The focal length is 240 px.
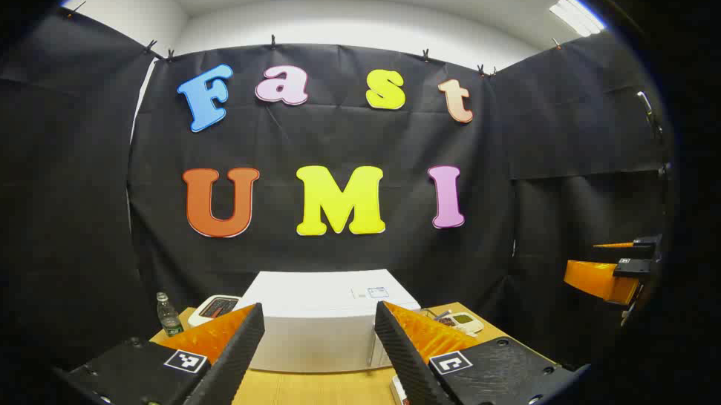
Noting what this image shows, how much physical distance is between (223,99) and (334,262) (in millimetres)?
869

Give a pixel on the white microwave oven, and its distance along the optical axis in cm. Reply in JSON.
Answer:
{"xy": [322, 324], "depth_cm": 40.7}

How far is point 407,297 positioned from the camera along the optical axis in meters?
0.496

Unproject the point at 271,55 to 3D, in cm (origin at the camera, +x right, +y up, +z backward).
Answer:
(-37.5, 76.3, -82.2)

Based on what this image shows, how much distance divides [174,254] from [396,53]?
144.5cm

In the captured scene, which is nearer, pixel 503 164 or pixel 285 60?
pixel 285 60

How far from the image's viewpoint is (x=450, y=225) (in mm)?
976

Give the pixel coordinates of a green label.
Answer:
(172, 331)

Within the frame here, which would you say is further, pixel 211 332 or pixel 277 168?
pixel 277 168

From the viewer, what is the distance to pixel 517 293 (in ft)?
2.962

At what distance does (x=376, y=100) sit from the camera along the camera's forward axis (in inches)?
37.04

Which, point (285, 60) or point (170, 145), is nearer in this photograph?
point (170, 145)

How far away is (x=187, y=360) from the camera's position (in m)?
0.054

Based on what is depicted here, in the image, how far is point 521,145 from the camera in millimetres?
916

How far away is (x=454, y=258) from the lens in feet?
3.192

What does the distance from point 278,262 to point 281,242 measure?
0.091 m

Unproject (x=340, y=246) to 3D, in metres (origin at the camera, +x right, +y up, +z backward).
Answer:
(-0.074, -0.192, -0.888)

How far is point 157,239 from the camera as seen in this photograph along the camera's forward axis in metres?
0.636

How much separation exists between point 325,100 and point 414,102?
1.340 ft
